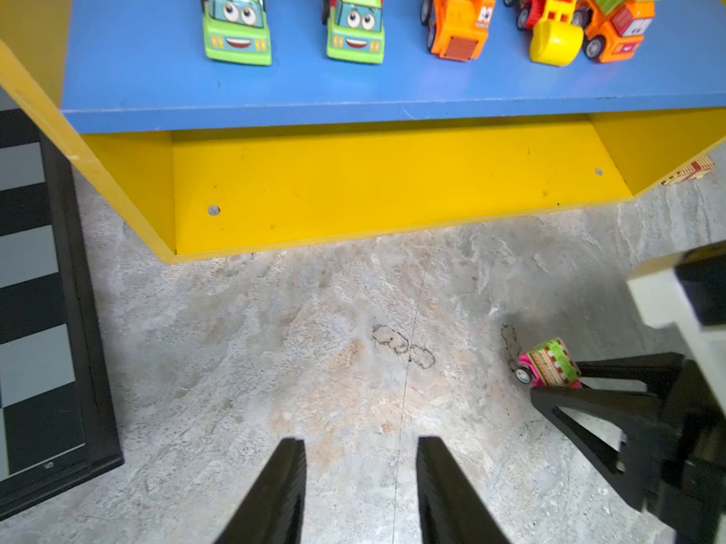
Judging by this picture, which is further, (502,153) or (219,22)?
(502,153)

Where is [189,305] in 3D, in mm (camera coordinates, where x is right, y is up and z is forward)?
(-140, -25, 251)

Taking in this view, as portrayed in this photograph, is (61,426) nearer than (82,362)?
Yes

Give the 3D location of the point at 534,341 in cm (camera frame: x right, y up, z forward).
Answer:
(15.9, -6.1, 29.0)

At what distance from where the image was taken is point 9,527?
0.612 ft

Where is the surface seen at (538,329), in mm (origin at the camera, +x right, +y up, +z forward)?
(165, -51, 295)

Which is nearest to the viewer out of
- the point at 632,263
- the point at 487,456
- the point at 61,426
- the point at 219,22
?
the point at 219,22

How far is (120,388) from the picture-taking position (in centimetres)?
22.1

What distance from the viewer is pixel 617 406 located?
193mm

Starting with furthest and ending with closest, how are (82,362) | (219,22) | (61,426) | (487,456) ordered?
(487,456) → (82,362) → (61,426) → (219,22)

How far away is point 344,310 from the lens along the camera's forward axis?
27.2 centimetres

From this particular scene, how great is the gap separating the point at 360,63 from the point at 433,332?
0.654ft

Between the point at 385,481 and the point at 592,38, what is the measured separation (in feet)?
1.06

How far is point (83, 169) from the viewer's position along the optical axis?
0.513 feet

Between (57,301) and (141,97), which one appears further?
(57,301)

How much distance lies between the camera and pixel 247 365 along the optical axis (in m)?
0.24

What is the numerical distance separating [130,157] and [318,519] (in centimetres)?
25.5

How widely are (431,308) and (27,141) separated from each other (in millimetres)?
342

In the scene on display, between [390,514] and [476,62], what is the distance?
289 mm

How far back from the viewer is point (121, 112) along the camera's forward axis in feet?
0.45

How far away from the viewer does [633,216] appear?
1.210 ft

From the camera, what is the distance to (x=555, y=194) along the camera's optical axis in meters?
0.35

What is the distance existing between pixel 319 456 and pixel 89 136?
228 mm
